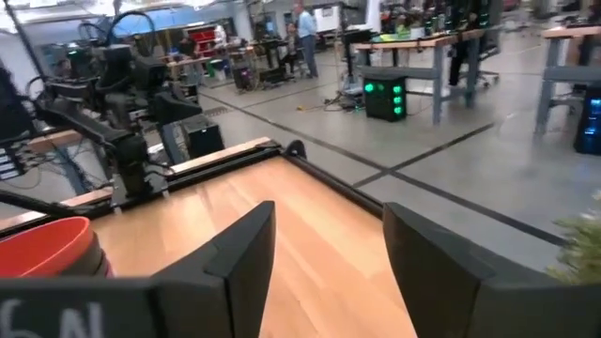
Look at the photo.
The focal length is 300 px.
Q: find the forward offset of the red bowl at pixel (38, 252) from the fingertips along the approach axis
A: about 18.9 centimetres
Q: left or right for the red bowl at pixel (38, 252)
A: left
